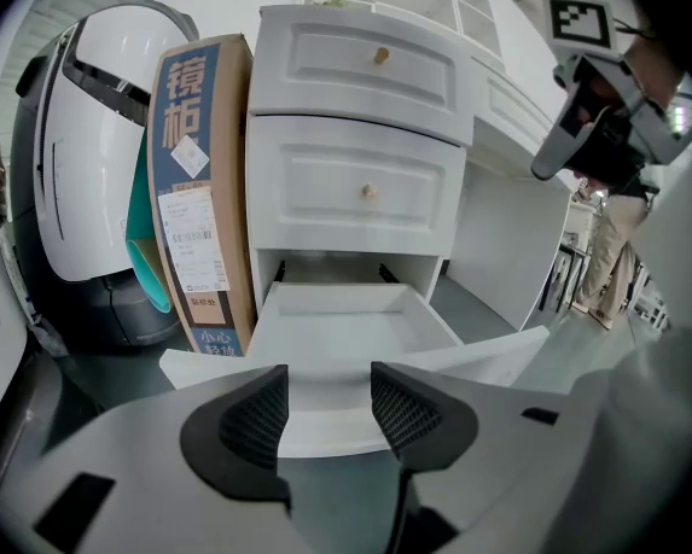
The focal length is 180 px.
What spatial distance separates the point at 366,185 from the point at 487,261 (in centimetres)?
89.4

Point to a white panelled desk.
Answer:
(360, 81)

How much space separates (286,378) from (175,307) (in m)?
0.36

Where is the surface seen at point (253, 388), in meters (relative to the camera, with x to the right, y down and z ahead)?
(-0.038, 0.046, 0.063)

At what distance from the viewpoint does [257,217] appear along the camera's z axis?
0.887ft

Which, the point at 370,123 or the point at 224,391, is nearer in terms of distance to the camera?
the point at 224,391

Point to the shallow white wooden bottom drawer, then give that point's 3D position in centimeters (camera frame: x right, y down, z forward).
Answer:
[342, 315], at (-0.8, 9.5, 44.2)

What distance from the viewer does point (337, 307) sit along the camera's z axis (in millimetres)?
437

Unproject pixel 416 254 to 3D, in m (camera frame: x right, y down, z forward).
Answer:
(0.138, -0.045, 0.351)

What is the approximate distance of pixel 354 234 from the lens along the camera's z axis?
313mm

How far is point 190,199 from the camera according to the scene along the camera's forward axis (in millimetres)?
214

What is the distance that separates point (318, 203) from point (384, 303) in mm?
293

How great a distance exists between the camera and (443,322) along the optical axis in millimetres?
289

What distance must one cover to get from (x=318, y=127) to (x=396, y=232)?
0.22 metres

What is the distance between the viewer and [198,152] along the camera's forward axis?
0.621 feet

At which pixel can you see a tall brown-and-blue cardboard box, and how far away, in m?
[198, 190], 0.212 m

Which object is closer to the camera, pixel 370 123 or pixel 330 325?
pixel 370 123

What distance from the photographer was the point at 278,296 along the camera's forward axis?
1.274ft

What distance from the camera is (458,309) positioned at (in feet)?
2.54

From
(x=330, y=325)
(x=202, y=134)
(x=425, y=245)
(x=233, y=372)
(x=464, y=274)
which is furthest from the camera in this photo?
(x=464, y=274)
